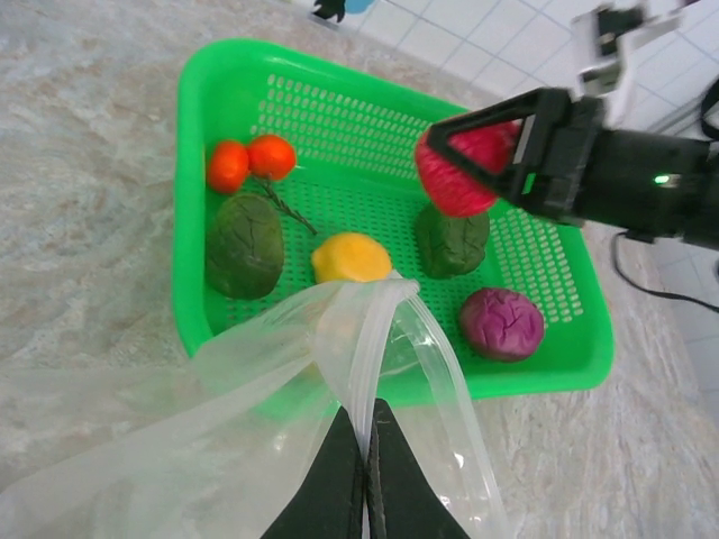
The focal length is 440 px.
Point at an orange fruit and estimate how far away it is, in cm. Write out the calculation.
Pixel: (273, 157)
Endpoints: (249, 157), (296, 157)
Size in the image = 296 - 249 = 47 px
Physical size ≈ 3.7 cm
Distance from the camera = focal length * physical size / size in the image = 440 * 3.7 / 47 = 34.6 cm
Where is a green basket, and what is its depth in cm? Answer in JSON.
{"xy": [353, 124], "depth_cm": 38.1}
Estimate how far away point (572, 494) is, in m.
0.430
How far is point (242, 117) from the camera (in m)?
0.340
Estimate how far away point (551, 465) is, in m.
0.430
